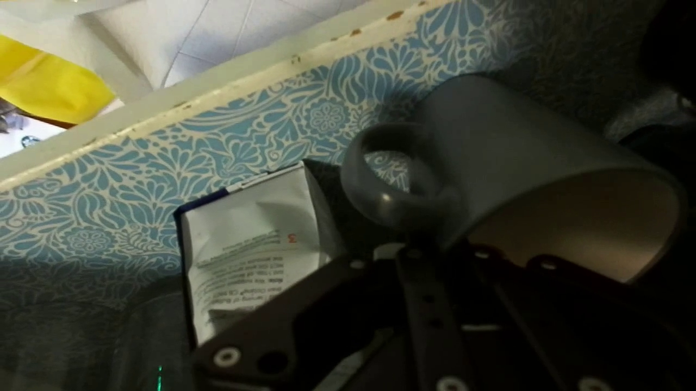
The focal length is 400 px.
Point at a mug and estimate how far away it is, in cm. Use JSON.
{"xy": [525, 186], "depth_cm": 11.9}
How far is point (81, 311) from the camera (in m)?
0.236
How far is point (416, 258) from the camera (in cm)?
12.6
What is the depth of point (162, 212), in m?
0.205
